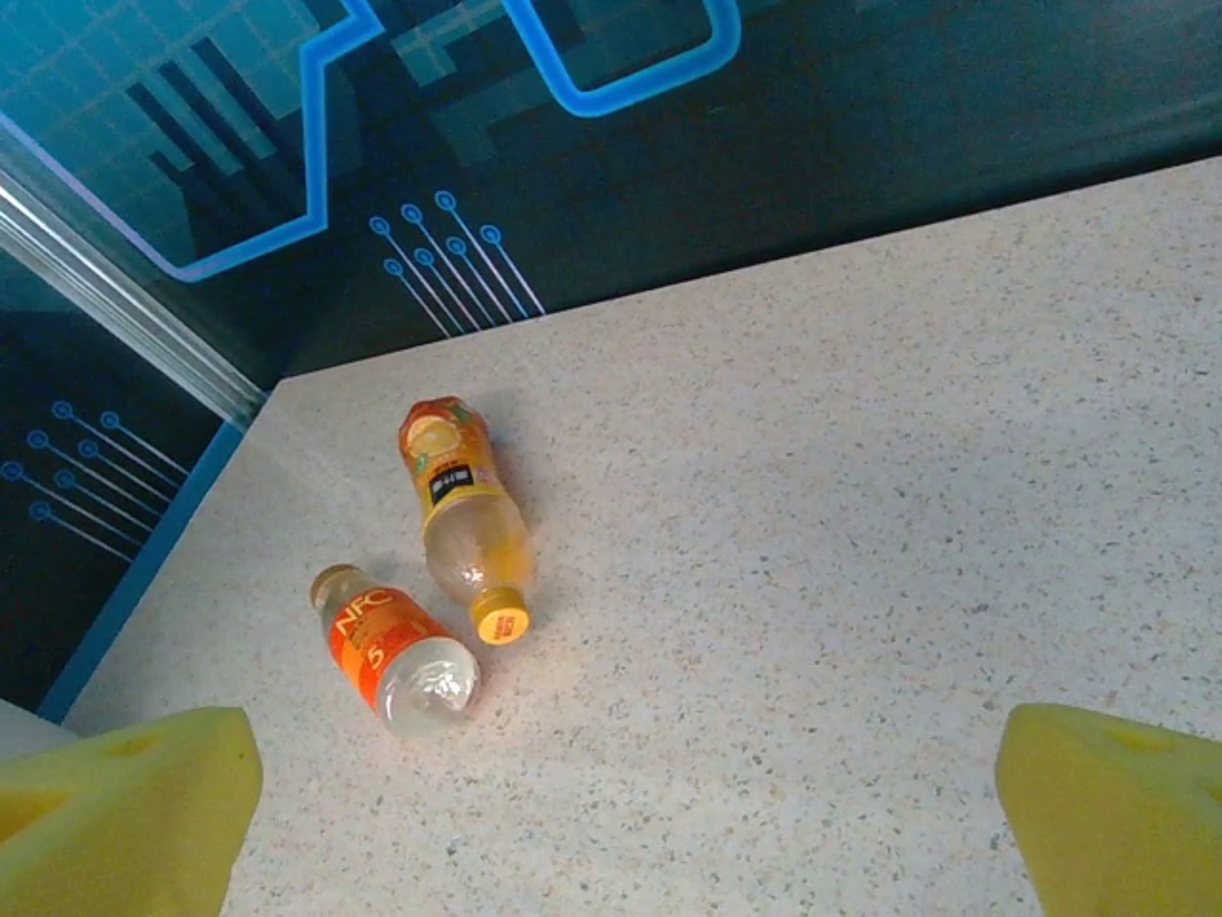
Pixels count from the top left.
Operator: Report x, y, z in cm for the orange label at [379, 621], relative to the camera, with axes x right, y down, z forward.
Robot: [-13.2, 8.8, 42.1]
